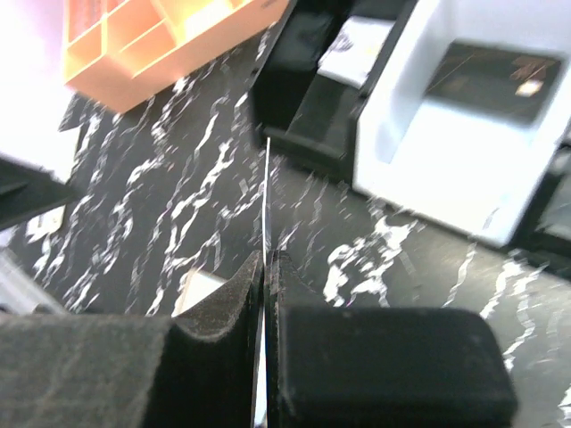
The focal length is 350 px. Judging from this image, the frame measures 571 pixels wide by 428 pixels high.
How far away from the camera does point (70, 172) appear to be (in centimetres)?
56.1

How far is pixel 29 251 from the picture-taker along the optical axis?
563 mm

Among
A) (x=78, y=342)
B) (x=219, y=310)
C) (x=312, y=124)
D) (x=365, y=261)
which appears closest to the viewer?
(x=78, y=342)

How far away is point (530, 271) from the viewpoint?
254 mm

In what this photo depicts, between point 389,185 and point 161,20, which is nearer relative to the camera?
point 389,185

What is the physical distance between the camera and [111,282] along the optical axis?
455 mm

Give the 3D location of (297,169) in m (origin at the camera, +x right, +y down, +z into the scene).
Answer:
(0.012, -0.050, 0.367)

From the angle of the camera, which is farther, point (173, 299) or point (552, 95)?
point (173, 299)

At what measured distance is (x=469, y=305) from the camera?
0.267m

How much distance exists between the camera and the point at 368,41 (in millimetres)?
349

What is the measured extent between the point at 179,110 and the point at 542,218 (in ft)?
1.397

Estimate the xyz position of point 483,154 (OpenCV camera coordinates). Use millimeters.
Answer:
(159, -51, 282)

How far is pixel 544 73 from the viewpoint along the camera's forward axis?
27.3 cm

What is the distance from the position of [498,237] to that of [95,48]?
535 mm

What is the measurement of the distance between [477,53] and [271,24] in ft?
0.815

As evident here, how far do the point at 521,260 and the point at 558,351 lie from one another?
64mm

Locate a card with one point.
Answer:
(266, 192)

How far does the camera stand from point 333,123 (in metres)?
0.355
